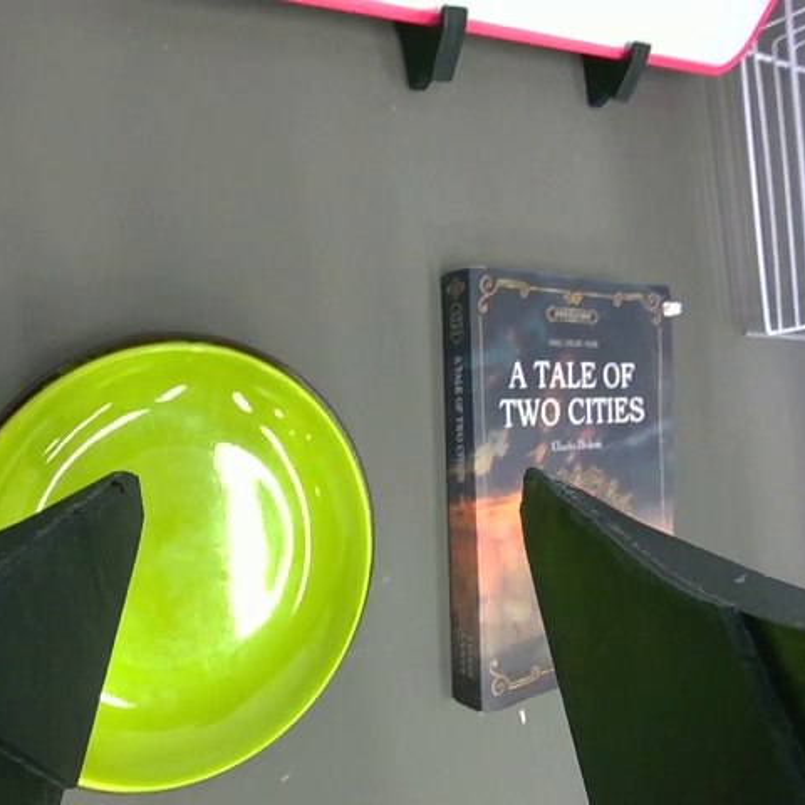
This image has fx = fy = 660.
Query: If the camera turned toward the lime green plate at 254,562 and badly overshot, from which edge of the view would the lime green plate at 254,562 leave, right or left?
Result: right
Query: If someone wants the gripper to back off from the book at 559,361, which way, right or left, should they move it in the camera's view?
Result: left
